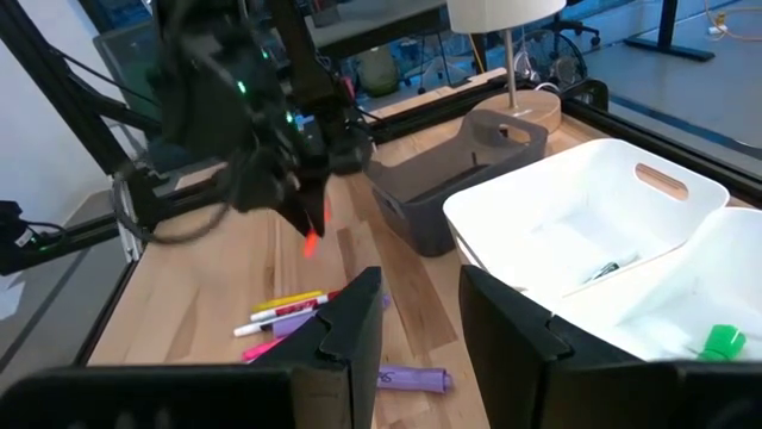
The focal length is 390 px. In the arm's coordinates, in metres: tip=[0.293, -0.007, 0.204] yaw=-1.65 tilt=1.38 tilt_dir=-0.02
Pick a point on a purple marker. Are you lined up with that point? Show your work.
Purple marker: at (398, 377)
Spot straight below the gripper: below the picture
Offset right in the picture ≈ -0.062 m
Offset up in the picture ≈ 0.112 m
Picture right, in the arm's axes = (cos(yaw), sin(yaw)) = (cos(-1.65), sin(-1.65)) = (-0.079, -0.997)
Picture up, in the arm's axes = (-sin(yaw), cos(yaw)) = (0.997, -0.079)
Move = offset right × picture right + offset up × picture up = -0.062 × (-0.079, -0.997) + 0.112 × (0.997, -0.079) = (0.117, 0.053) m
New position = tip + move = (0.293, -0.007) + (0.117, 0.053) = (0.410, 0.046) m
Length of the move = √(0.117² + 0.053²) = 0.128 m
Lined up (within 0.02 m)? 0.128 ≥ 0.02, so no
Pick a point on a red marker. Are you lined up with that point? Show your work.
Red marker: at (263, 316)
Spot straight below the gripper: below the picture
Offset right in the picture ≈ -0.208 m
Offset up in the picture ≈ 0.210 m
Picture right, in the arm's axes = (cos(yaw), sin(yaw)) = (cos(-1.65), sin(-1.65)) = (-0.079, -0.997)
Picture up, in the arm's axes = (-sin(yaw), cos(yaw)) = (0.997, -0.079)
Move = offset right × picture right + offset up × picture up = -0.208 × (-0.079, -0.997) + 0.210 × (0.997, -0.079) = (0.226, 0.191) m
New position = tip + move = (0.293, -0.007) + (0.226, 0.191) = (0.519, 0.184) m
Length of the move = √(0.226² + 0.191²) = 0.296 m
Lined up (within 0.02 m)? 0.296 ≥ 0.02, so no
